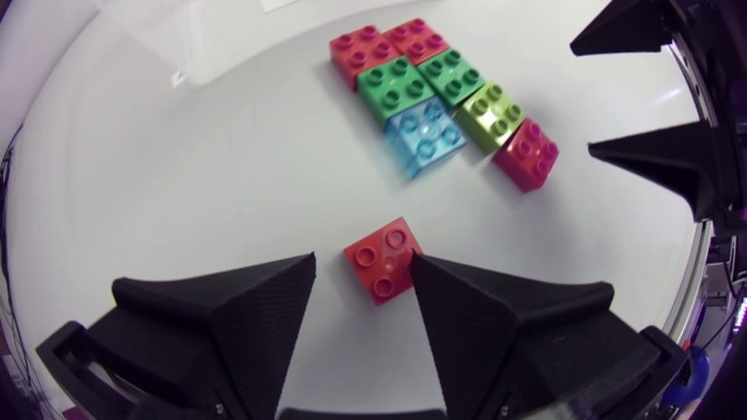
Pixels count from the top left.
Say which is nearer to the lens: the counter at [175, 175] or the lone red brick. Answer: lone red brick
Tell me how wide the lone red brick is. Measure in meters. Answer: 0.032
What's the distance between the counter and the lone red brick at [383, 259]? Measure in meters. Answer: 0.142
